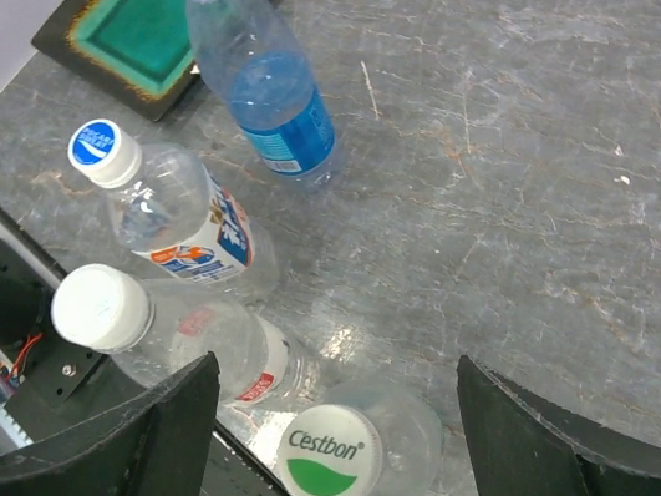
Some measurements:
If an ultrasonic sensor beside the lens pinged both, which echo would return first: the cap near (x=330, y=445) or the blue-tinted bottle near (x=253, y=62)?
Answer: the cap
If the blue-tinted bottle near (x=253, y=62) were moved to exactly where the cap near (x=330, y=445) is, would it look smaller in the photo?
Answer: no
